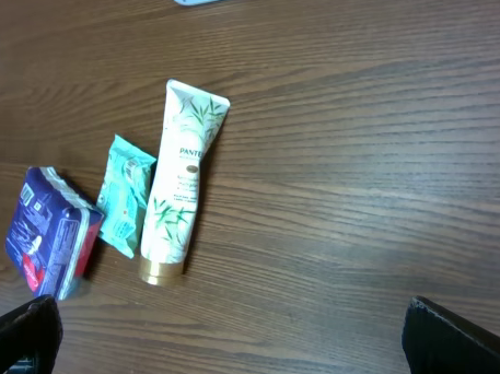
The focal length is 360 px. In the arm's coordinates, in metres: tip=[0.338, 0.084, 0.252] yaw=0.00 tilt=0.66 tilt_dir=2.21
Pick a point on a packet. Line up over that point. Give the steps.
Packet: pixel (121, 201)
Spot straight below the gripper: (349, 245)
Gap right in the picture ≈ -0.256 m
Gap up in the picture ≈ 0.044 m
Picture right, in the arm's axes = (cos(yaw), sin(yaw)) = (cos(0.00), sin(0.00)) = (1.000, 0.000)
Picture up, in the arm's axes = (-sin(yaw), cos(yaw)) = (0.000, 1.000)
Move = gap right × picture right + gap up × picture up = -0.256 × (1.000, 0.000) + 0.044 × (0.000, 1.000) = (-0.256, 0.044) m
Goal = tip + move = (0.338, 0.084) + (-0.256, 0.044) = (0.082, 0.128) m
Length of the move = √((-0.256)² + 0.044²) = 0.260 m
Lined up to begin with (within 0.02 m)? 0.260 ≥ 0.02, so no
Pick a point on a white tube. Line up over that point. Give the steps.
White tube: pixel (195, 108)
Spot straight below the gripper: (349, 245)
Gap right in the picture ≈ -0.143 m
Gap up in the picture ≈ 0.137 m
Picture right, in the arm's axes = (cos(yaw), sin(yaw)) = (cos(0.00), sin(0.00)) = (1.000, 0.000)
Picture up, in the arm's axes = (-sin(yaw), cos(yaw)) = (0.000, 1.000)
Move = gap right × picture right + gap up × picture up = -0.143 × (1.000, 0.000) + 0.137 × (0.000, 1.000) = (-0.143, 0.137) m
Goal = tip + move = (0.338, 0.084) + (-0.143, 0.137) = (0.195, 0.221) m
Length of the move = √((-0.143)² + 0.137²) = 0.198 m
Lined up to begin with (within 0.02 m)? 0.198 ≥ 0.02, so no
